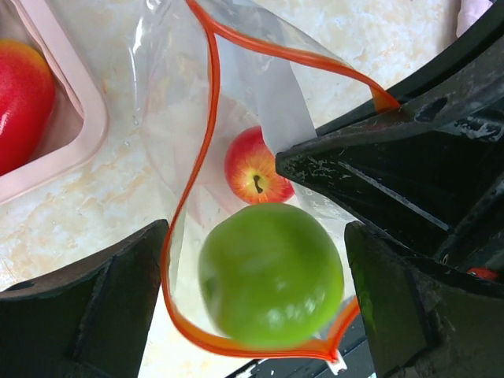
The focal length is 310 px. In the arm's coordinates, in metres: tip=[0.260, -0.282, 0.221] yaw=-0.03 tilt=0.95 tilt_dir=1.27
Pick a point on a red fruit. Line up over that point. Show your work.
Red fruit: pixel (27, 82)
Going straight down, the gripper lands at: (257, 229)
Offset right in the picture ≈ -0.139 m
Offset up in the picture ≈ 0.105 m
Picture right, in the arm's axes = (cos(yaw), sin(yaw)) = (cos(-0.03), sin(-0.03)) = (1.000, -0.030)
Picture up, in the arm's axes = (-sin(yaw), cos(yaw)) = (0.030, 1.000)
Move = offset right × picture right + offset up × picture up = -0.139 × (1.000, -0.030) + 0.105 × (0.030, 1.000) = (-0.136, 0.109) m
New position = tip + move = (0.260, -0.282) + (-0.136, 0.109) = (0.124, -0.173) m
Distance to move = √((-0.136)² + 0.109²) = 0.174 m
Lined up to begin with (within 0.02 m)? 0.174 ≥ 0.02, so no
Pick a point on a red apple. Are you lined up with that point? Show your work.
Red apple: pixel (253, 179)
Going straight down, the gripper lands at: (257, 229)
Offset right in the picture ≈ 0.044 m
Offset up in the picture ≈ 0.033 m
Picture right, in the arm's axes = (cos(yaw), sin(yaw)) = (cos(-0.03), sin(-0.03)) = (1.000, -0.030)
Picture up, in the arm's axes = (-sin(yaw), cos(yaw)) = (0.030, 1.000)
Move = offset right × picture right + offset up × picture up = 0.044 × (1.000, -0.030) + 0.033 × (0.030, 1.000) = (0.045, 0.032) m
New position = tip + move = (0.260, -0.282) + (0.045, 0.032) = (0.305, -0.250) m
Distance to move = √(0.045² + 0.032²) = 0.055 m
Lined up (within 0.02 m)? 0.055 ≥ 0.02, so no
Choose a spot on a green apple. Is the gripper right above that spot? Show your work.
Green apple: pixel (270, 269)
Going straight down, the gripper lands at: (257, 229)
Offset right in the picture ≈ -0.003 m
Offset up in the picture ≈ -0.015 m
Picture right, in the arm's axes = (cos(yaw), sin(yaw)) = (cos(-0.03), sin(-0.03)) = (1.000, -0.030)
Picture up, in the arm's axes = (-sin(yaw), cos(yaw)) = (0.030, 1.000)
Move = offset right × picture right + offset up × picture up = -0.003 × (1.000, -0.030) + (-0.015) × (0.030, 1.000) = (-0.003, -0.015) m
New position = tip + move = (0.260, -0.282) + (-0.003, -0.015) = (0.257, -0.297) m
Distance to move = √((-0.003)² + (-0.015)²) = 0.015 m
Lined up (within 0.02 m)? 0.015 < 0.02, so yes
